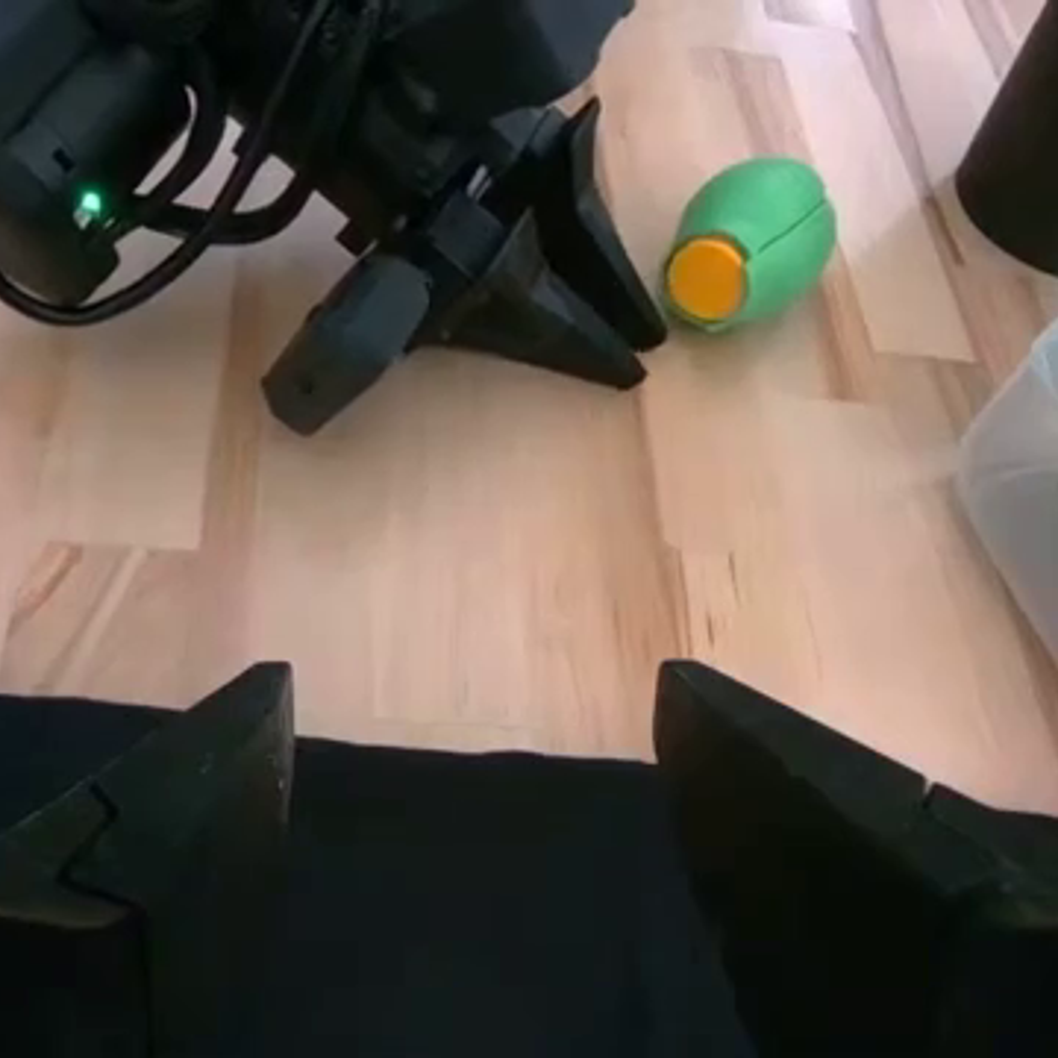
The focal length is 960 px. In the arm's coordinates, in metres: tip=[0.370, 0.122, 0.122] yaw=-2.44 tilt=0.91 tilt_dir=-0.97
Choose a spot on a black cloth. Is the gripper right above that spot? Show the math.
Black cloth: at (495, 930)
Spot straight below the gripper: (376, 902)
Error right in the picture ≈ 0.028 m
Error up in the picture ≈ -0.005 m
Picture right, in the arm's axes = (cos(yaw), sin(yaw)) = (cos(-2.44), sin(-2.44)) = (-0.764, -0.645)
Picture up, in the arm's axes = (-sin(yaw), cos(yaw)) = (0.645, -0.764)
Move = error right × picture right + error up × picture up = 0.028 × (-0.764, -0.645) + (-0.005) × (0.645, -0.764) = (-0.025, -0.014) m
New position = tip + move = (0.370, 0.122) + (-0.025, -0.014) = (0.345, 0.108) m
Length of the move = √((-0.025)² + (-0.014)²) = 0.029 m
Lined up (within 0.02 m)? 0.029 ≥ 0.02, so no
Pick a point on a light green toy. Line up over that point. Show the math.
Light green toy: at (753, 239)
Spot straight below the gripper: (376, 902)
Error right in the picture ≈ 0.116 m
Error up in the picture ≈ 0.203 m
Picture right, in the arm's axes = (cos(yaw), sin(yaw)) = (cos(-2.44), sin(-2.44)) = (-0.764, -0.645)
Picture up, in the arm's axes = (-sin(yaw), cos(yaw)) = (0.645, -0.764)
Move = error right × picture right + error up × picture up = 0.116 × (-0.764, -0.645) + 0.203 × (0.645, -0.764) = (0.042, -0.230) m
New position = tip + move = (0.370, 0.122) + (0.042, -0.230) = (0.412, -0.108) m
Length of the move = √(0.042² + (-0.230)²) = 0.234 m
Lined up to begin with (within 0.02 m)? 0.234 ≥ 0.02, so no
